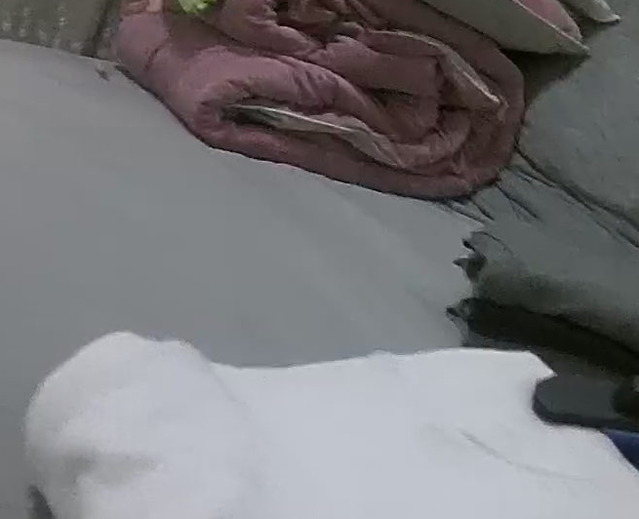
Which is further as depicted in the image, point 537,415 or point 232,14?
point 232,14

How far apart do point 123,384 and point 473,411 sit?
105mm

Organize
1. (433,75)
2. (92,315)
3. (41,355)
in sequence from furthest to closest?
(433,75), (92,315), (41,355)

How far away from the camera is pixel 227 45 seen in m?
0.968

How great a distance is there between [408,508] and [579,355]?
1.164 feet

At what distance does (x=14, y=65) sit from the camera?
1.007m

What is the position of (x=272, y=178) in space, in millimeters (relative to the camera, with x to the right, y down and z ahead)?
(-54, -93, 823)

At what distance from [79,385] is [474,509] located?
0.352 ft

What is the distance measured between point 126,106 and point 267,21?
0.216 m

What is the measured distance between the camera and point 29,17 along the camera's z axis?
214.5cm

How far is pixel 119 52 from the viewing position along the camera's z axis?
1.333 meters

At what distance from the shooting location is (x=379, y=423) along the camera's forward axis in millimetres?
204

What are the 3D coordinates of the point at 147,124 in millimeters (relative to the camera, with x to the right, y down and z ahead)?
(-212, -171, 877)

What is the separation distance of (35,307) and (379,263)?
0.361m

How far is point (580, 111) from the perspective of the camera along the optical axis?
1051mm

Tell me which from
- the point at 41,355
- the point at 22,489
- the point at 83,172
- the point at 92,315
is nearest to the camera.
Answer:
the point at 22,489

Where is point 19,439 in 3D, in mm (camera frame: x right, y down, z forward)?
(-104, 56, 229)

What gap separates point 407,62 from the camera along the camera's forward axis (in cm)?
100.6

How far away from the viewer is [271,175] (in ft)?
2.755

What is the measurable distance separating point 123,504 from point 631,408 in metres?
0.153

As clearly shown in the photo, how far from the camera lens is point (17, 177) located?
0.506 metres

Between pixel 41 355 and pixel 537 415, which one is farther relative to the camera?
pixel 41 355

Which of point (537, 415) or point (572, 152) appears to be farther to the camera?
point (572, 152)
